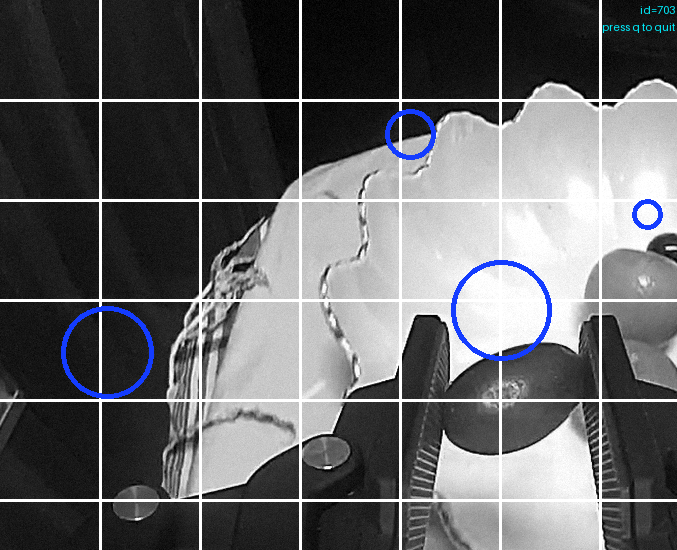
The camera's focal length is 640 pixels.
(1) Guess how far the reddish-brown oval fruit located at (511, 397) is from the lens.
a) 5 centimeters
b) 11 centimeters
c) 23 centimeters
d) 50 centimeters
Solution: b
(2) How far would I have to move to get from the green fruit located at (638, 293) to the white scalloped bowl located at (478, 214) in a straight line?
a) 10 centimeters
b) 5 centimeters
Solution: a
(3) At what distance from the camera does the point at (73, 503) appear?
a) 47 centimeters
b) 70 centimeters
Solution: a
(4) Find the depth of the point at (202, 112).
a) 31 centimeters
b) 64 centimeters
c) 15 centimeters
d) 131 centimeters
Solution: b
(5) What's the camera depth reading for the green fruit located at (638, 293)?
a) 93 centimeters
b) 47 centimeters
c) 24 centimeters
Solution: c
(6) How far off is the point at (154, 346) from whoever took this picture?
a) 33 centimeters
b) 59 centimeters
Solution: b
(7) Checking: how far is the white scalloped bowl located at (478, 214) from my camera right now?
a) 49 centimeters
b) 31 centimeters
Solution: b
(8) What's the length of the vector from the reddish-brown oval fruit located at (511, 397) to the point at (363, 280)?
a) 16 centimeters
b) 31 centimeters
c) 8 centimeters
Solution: a
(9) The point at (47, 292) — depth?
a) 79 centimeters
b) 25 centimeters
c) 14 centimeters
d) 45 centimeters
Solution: d
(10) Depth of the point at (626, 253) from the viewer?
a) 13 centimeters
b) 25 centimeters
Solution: b
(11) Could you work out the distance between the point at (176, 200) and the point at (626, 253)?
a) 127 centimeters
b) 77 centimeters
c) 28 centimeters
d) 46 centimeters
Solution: d
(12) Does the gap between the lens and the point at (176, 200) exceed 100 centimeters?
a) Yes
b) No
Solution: b
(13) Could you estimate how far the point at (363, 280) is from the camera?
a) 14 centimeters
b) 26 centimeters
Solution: b
